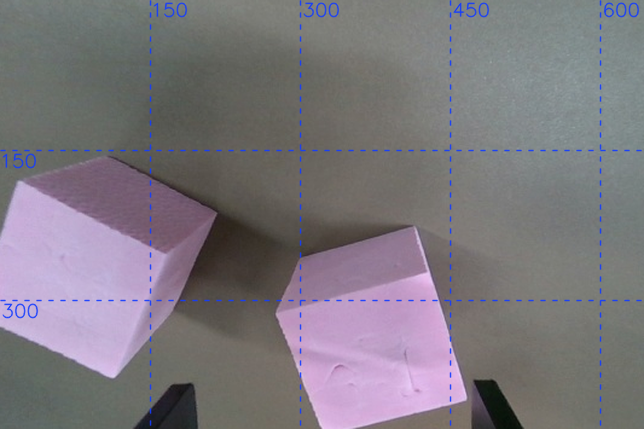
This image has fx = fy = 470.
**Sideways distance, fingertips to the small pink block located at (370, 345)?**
right by 0.013 m

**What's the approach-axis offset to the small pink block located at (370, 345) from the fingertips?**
approx. 0.021 m

